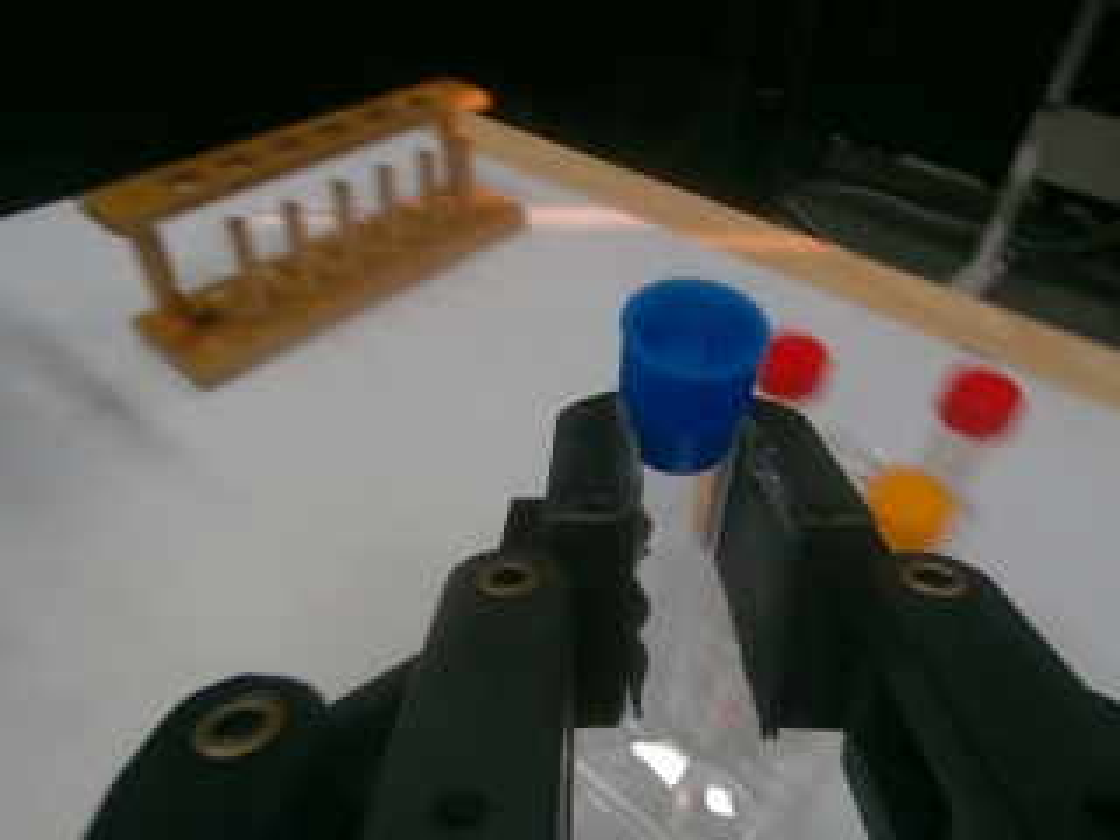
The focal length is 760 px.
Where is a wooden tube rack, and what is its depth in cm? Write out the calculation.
Pixel: (218, 327)
Edge pixels: (278, 131), (344, 316)
Span in the image = √((344 - 278)² + (316 - 131)²) = 196 px
Real span ≈ 10.5 cm
Depth = focal length × real span / span in the image = 760 × 10.5 / 196 = 40.7 cm
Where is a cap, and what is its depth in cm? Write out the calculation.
Pixel: (981, 393)
Edge pixels: (947, 386), (1012, 418)
Span in the image = √((1012 - 947)² + (418 - 386)²) = 72 px
Real span ≈ 1.9 cm
Depth = focal length × real span / span in the image = 760 × 1.9 / 72 = 20.1 cm
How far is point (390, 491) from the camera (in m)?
0.34
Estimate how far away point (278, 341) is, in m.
0.40
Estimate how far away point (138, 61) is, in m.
1.01
